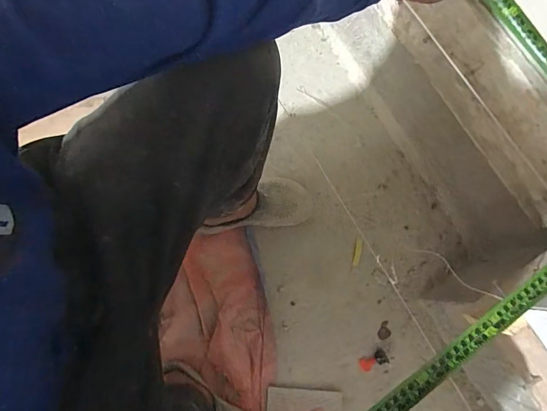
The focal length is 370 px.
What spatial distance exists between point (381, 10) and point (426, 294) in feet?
1.88

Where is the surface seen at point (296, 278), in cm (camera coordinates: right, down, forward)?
(5.0, 16.0, 80.8)

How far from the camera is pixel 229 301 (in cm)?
75.7

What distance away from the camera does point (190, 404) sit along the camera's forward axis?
0.61 metres

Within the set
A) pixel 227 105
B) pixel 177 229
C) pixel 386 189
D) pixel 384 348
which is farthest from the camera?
pixel 386 189

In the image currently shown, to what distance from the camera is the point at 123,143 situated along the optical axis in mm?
394

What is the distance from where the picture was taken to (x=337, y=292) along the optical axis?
802mm

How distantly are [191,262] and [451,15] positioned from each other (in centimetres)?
64.1

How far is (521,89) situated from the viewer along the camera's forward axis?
0.49 meters

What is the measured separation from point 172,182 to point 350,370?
22.32 inches

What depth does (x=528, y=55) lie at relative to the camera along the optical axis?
46.8 cm

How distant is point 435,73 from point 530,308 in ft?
1.36

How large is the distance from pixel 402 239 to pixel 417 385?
0.49 metres

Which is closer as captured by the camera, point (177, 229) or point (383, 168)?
point (177, 229)

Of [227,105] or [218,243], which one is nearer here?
[227,105]

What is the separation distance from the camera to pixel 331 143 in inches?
34.94

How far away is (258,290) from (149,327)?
342 mm

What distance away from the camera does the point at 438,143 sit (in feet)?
2.50

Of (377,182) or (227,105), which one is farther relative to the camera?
(377,182)

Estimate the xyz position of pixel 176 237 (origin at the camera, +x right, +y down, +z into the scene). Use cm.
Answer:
(-11.6, 3.8, 43.9)

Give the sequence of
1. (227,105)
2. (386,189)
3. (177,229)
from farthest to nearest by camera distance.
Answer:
(386,189) → (177,229) → (227,105)

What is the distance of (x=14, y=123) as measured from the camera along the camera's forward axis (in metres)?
0.30

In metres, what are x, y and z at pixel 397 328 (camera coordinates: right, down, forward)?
(0.264, 0.260, 0.779)
